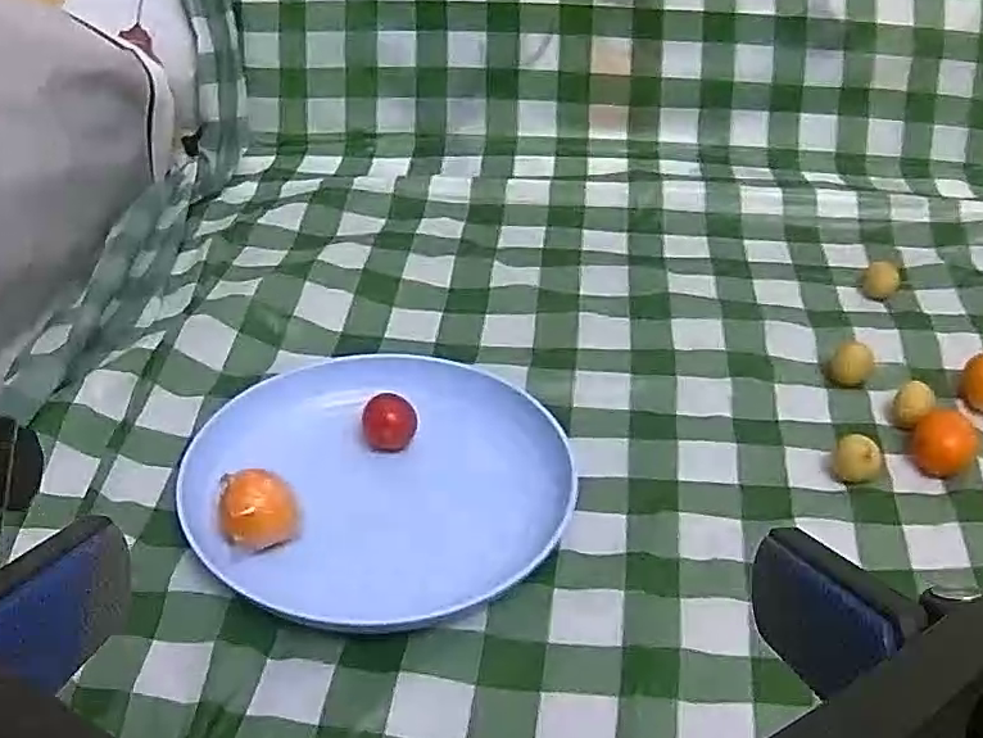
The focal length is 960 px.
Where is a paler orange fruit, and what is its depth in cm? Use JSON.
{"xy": [261, 512], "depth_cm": 43.6}
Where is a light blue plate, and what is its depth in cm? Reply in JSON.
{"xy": [418, 535], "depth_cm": 45.7}
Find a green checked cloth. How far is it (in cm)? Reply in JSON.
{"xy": [611, 9], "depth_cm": 76.2}
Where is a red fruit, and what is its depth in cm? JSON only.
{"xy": [389, 420], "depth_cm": 50.4}
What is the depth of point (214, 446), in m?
0.492
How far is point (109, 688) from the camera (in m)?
0.378
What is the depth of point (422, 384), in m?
0.542
